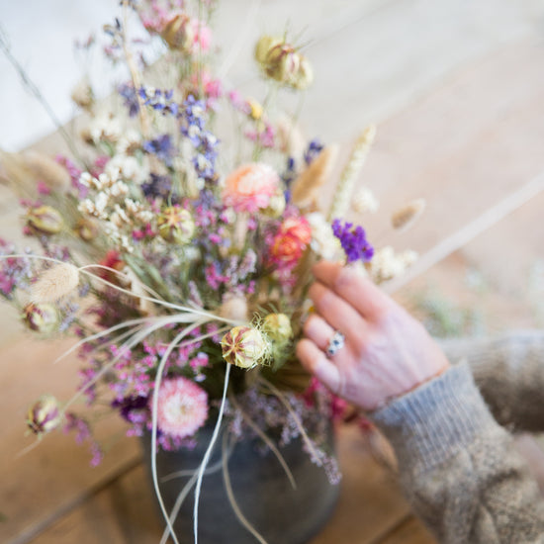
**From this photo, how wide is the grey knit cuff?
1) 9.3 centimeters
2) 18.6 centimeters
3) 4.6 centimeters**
1

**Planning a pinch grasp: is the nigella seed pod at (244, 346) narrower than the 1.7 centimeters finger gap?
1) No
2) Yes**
1

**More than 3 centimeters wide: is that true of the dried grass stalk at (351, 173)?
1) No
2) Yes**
1

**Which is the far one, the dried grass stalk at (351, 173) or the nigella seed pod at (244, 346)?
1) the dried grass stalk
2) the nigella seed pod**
1

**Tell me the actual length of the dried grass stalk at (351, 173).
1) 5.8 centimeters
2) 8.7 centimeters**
2

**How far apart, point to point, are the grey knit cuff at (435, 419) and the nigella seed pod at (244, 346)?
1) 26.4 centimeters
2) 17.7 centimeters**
1

